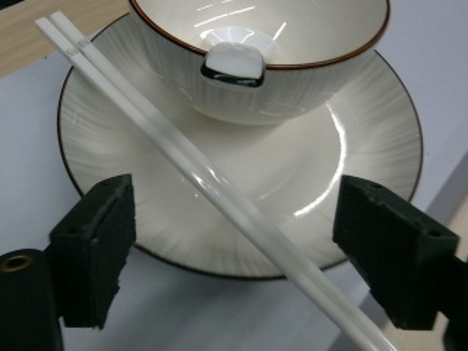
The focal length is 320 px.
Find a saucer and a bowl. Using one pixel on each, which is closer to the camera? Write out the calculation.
Saucer: pixel (285, 160), depth ≈ 18.0 cm
Bowl: pixel (256, 59), depth ≈ 9.3 cm
Comparison: 9.3 < 18.0
Answer: bowl
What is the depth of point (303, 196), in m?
0.166
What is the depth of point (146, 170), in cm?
16.7
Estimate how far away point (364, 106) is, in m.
0.185
